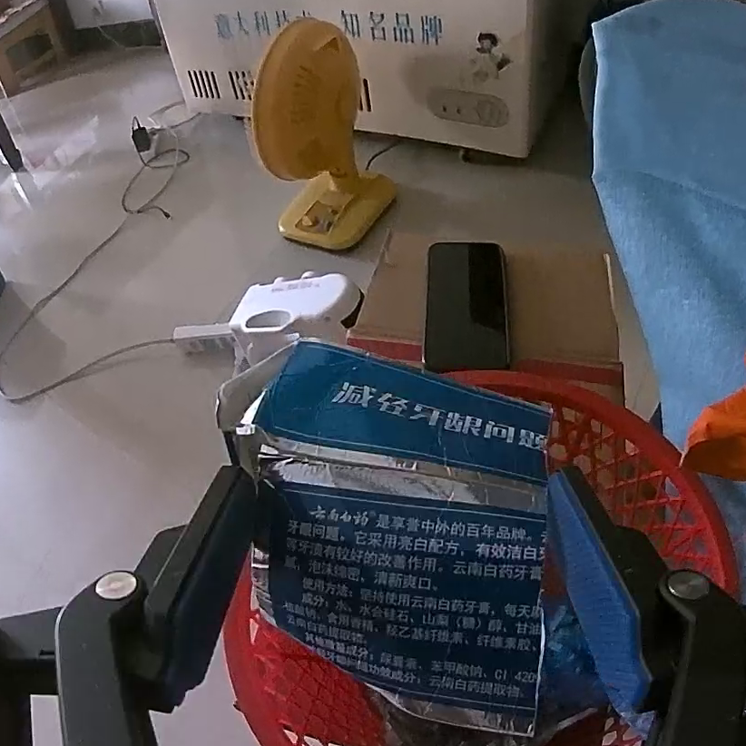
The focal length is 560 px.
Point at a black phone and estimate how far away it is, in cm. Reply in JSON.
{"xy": [467, 303], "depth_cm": 47.4}
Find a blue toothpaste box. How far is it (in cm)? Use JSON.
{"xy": [406, 527], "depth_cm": 10.4}
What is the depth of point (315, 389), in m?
0.118
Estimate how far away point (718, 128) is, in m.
0.332
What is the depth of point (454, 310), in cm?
46.8
